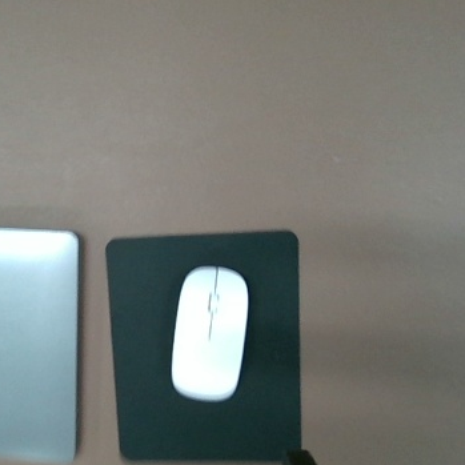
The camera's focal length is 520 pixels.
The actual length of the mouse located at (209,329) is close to 11.7 centimetres.
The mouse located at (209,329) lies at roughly 43.7 centimetres from the camera.
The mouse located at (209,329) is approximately 6.0 centimetres in width.
